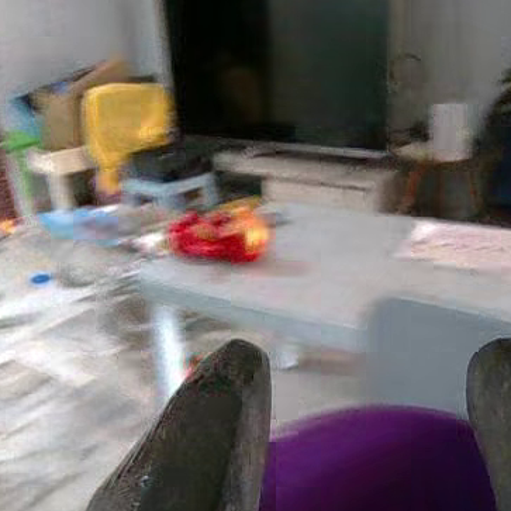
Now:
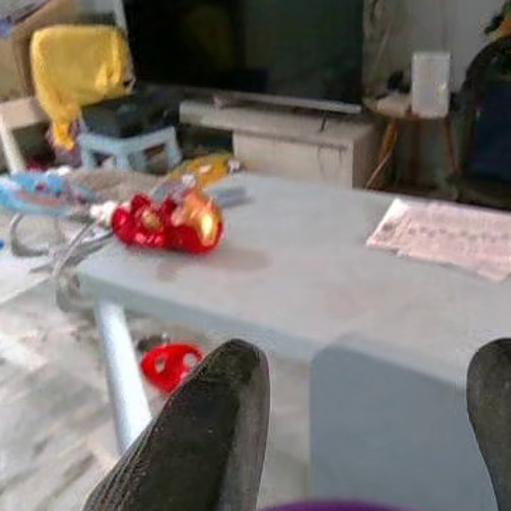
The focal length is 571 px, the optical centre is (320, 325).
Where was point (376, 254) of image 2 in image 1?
[406, 263]
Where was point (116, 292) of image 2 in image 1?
[171, 294]
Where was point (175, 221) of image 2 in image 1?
[223, 233]
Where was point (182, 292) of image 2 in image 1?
[231, 292]
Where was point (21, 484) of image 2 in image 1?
[70, 484]
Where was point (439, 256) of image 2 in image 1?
[464, 265]
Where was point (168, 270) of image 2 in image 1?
[218, 275]
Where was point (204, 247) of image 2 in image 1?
[251, 254]
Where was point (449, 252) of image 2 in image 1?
[473, 261]
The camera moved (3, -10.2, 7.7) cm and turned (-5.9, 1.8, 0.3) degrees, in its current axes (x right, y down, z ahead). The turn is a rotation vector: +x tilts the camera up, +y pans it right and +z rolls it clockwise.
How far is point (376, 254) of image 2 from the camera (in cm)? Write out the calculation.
Same point in image 1: (406, 263)
Lens distortion: small
Corrected for the turn = (406, 263) rotated by (5.9, -1.8, -0.3) degrees = (389, 203)
Parallax in y = 203 − 254 = -51 px
Pixels from centre = 203 − 325 = -122 px
Depth = (focal length × move down − pixels from centre × move ahead) ÷ parallax = (571 × (-10.2) − (-122) × 7.7) ÷ (-51) = (-5824.2 − (-939.4)) ÷ (-51) = -4884.8 ÷ (-51) = 95.8 cm
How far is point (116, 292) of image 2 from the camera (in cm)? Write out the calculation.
Same point in image 1: (171, 294)
Lens distortion: small
Corrected for the turn = (171, 294) rotated by (5.9, -1.8, -0.3) degrees = (150, 235)
Parallax in y = 235 − 292 = -57 px
Pixels from centre = 235 − 325 = -90 px
Depth = (focal length × move down − pixels from centre × move ahead) ÷ parallax = (571 × (-10.2) − (-90) × 7.7) ÷ (-57) = (-5824.2 − (-693)) ÷ (-57) = -5131.2 ÷ (-57) = 90.0 cm
